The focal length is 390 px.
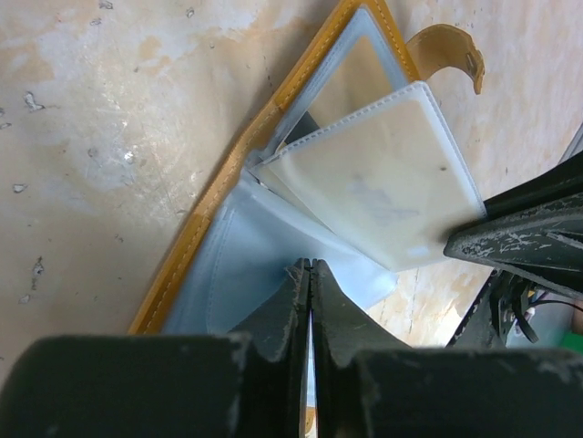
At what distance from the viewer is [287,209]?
0.465 ft

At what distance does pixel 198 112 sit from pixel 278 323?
0.07 meters

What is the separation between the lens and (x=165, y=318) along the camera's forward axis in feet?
0.39

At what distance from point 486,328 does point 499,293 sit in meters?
0.04

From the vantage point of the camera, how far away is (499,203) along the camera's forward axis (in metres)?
0.14

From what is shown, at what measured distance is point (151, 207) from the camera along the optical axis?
0.367 feet

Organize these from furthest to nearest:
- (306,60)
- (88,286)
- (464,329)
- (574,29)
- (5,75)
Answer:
(574,29) > (464,329) > (306,60) > (88,286) > (5,75)

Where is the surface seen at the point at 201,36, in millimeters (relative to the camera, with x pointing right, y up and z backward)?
(-25, 52, -112)

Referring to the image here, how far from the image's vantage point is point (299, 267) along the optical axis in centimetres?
13.5

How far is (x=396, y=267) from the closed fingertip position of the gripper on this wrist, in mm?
49

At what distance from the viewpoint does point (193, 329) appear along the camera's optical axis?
0.13 metres

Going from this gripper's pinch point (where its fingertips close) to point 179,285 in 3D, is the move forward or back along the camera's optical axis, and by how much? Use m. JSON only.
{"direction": "back", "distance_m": 0.029}

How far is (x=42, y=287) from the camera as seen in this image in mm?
97

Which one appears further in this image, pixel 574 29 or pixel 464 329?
pixel 574 29

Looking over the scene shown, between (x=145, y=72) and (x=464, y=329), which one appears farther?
(x=464, y=329)

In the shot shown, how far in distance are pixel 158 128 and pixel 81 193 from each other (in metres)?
0.03

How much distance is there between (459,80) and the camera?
22.8cm

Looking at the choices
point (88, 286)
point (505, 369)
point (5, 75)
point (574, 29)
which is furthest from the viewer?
point (574, 29)

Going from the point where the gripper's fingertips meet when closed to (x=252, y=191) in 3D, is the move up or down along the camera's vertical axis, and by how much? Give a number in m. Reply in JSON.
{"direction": "up", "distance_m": 0.029}

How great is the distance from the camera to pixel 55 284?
0.323 ft

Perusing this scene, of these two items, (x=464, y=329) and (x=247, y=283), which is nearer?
(x=247, y=283)

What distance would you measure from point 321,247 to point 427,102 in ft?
0.23

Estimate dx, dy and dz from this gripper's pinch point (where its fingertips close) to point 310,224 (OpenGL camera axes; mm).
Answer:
(0, 17, -1)

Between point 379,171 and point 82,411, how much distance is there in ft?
0.36

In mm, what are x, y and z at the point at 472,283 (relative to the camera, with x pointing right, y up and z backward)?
(148, -53, -315)

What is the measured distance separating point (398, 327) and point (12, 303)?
0.20 meters

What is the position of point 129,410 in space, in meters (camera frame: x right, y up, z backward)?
(-0.012, -0.015, -0.031)
